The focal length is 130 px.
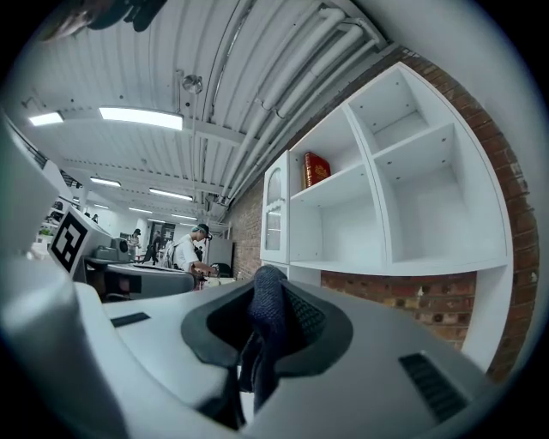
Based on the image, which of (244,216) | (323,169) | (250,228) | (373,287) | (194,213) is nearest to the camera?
(373,287)

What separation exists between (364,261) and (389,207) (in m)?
0.32

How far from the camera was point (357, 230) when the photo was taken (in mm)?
555

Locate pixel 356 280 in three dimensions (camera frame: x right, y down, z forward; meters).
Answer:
(0.429, 0.331, 0.557)

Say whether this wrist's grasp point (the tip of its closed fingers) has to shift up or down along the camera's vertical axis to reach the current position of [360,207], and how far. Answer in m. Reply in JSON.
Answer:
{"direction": "up", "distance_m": 0.098}

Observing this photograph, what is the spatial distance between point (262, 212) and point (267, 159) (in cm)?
120.2

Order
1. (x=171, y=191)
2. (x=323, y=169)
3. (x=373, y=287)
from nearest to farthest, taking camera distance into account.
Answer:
(x=373, y=287) < (x=323, y=169) < (x=171, y=191)

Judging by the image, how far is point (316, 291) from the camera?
0.08 m

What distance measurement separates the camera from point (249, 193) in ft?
7.89

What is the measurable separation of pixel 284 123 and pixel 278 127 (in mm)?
74

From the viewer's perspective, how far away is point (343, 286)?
60.9cm

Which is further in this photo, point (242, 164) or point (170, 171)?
point (170, 171)

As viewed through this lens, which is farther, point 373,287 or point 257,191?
point 257,191

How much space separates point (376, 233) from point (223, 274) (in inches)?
104.65

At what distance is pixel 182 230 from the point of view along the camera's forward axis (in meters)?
3.86

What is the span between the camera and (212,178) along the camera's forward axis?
9.617ft

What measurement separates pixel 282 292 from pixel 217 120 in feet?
6.91

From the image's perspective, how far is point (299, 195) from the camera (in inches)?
23.52

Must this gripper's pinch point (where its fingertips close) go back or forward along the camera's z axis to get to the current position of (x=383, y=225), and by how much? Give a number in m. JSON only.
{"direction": "forward", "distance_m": 0.167}

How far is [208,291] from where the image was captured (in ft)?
0.25

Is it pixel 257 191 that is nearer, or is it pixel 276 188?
pixel 276 188

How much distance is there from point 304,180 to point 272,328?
28.29 inches

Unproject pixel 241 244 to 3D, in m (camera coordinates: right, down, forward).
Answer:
(-0.574, 0.524, 2.315)

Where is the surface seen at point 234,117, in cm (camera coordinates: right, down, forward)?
(-50.5, -131.9, 143.8)

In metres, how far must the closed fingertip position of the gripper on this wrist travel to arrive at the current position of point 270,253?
0.63

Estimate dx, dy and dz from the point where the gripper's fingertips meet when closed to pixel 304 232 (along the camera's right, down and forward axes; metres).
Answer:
(0.172, 0.034, 0.560)

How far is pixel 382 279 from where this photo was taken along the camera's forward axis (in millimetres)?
450
